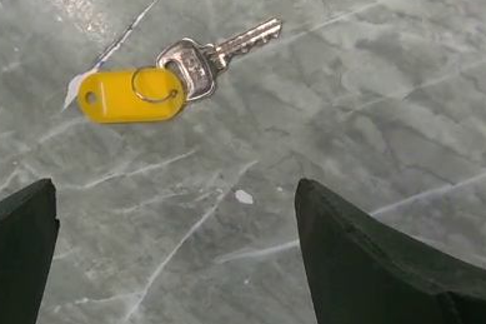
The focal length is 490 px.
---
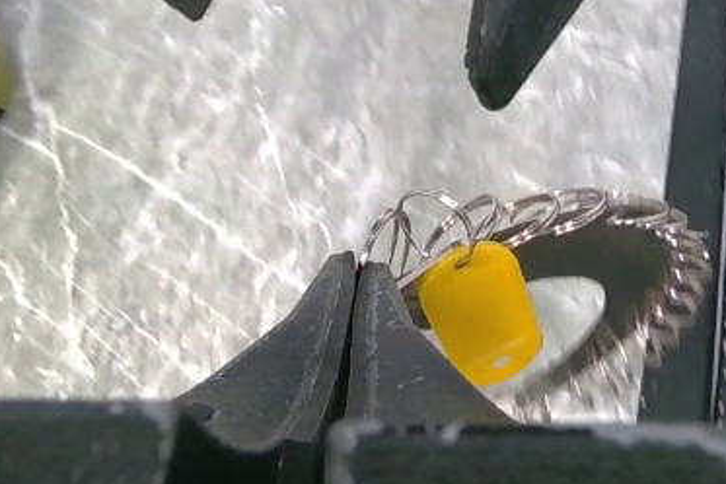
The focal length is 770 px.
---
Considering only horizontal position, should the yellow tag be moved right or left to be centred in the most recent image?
Left
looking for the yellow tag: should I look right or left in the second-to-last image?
Left
